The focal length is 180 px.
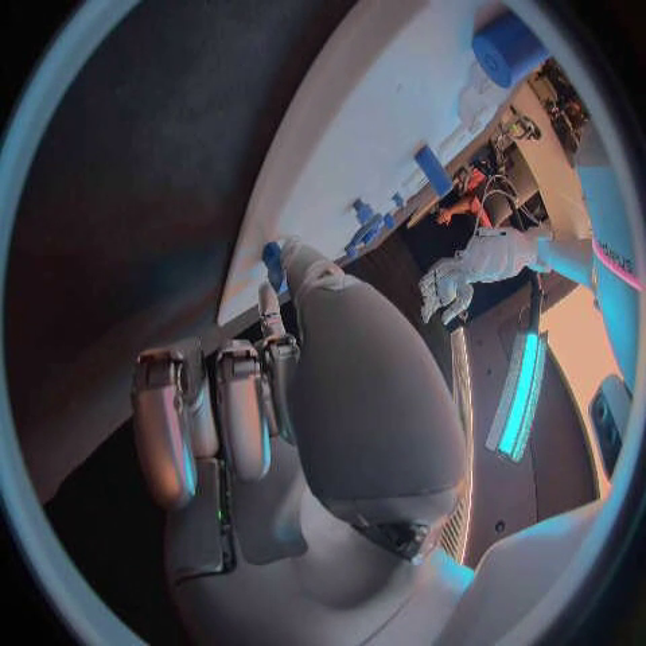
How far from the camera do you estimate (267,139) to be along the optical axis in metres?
0.058

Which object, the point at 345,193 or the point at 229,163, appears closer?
the point at 229,163

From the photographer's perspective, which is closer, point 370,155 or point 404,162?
point 370,155

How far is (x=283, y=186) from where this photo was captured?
70 millimetres

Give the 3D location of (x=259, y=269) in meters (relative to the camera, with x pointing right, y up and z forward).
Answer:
(-0.047, 0.033, 0.139)

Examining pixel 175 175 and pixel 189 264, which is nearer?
pixel 175 175

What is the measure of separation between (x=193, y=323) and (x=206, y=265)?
61 millimetres

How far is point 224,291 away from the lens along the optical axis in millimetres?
129

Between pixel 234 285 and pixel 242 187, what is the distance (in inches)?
2.79

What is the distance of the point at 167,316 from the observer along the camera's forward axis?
0.325ft

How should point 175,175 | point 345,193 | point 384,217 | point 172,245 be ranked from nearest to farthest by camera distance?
point 175,175
point 172,245
point 345,193
point 384,217

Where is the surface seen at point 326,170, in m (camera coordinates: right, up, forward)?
(0.004, 0.056, 0.072)

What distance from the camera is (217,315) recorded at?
15.5 centimetres

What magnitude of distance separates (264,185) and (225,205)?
0.065ft

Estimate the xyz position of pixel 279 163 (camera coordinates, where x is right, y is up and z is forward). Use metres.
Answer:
(-0.016, 0.053, 0.064)

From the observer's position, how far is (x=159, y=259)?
0.209 ft

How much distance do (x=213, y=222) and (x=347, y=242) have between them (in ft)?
0.771

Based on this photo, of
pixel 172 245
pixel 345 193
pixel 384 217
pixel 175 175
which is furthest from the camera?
pixel 384 217

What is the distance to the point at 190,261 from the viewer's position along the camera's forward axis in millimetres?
82

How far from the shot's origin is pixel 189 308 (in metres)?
0.113

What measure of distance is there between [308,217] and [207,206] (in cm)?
5.8

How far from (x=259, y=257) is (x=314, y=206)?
0.051 metres

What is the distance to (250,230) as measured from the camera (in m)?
0.092
